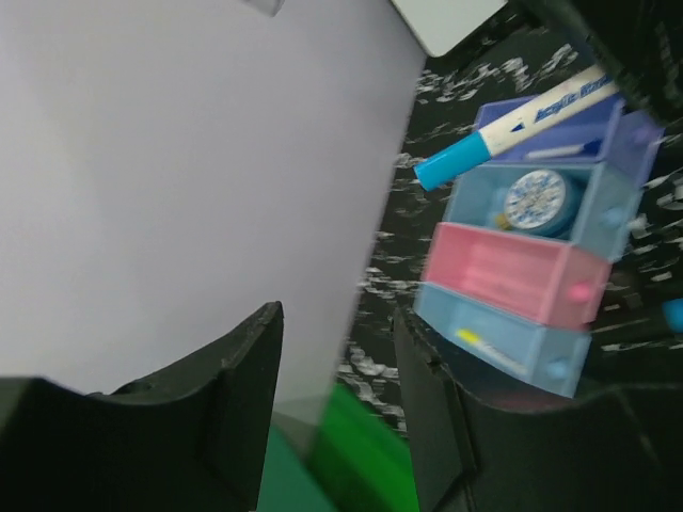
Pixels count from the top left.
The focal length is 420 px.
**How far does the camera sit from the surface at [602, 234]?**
Maybe 37.3 cm.

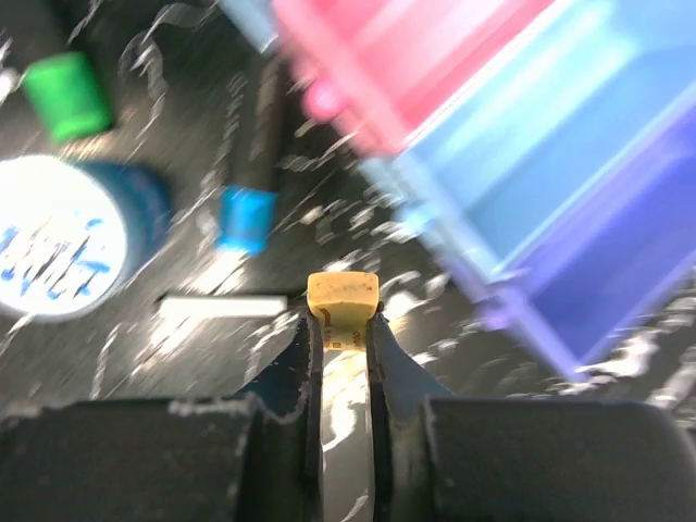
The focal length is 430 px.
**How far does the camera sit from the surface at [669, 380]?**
Maybe 33.1 cm.

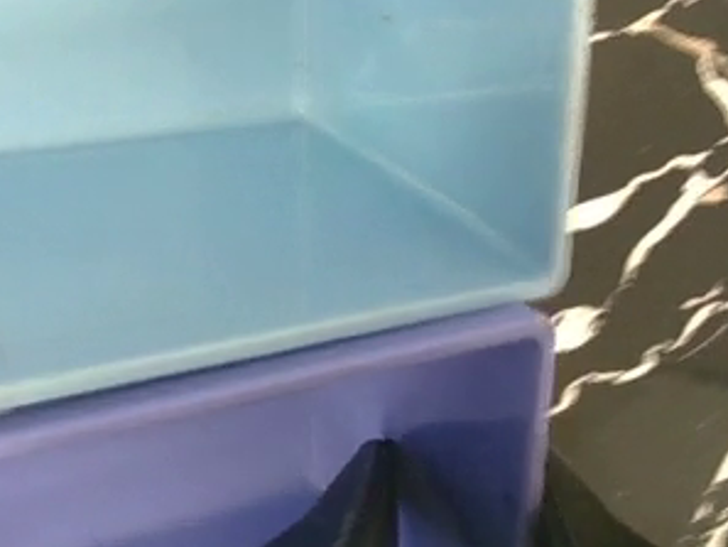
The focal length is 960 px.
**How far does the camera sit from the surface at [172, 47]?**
Maybe 15.2 cm.

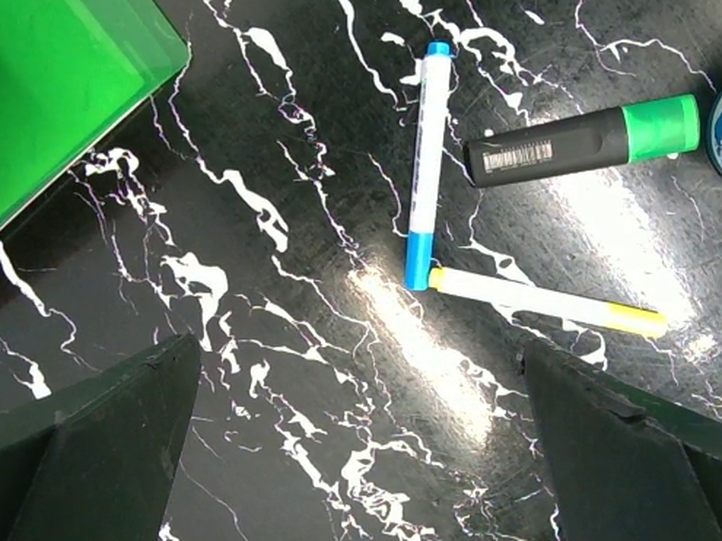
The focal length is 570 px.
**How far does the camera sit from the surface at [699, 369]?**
Maybe 29.5 cm.

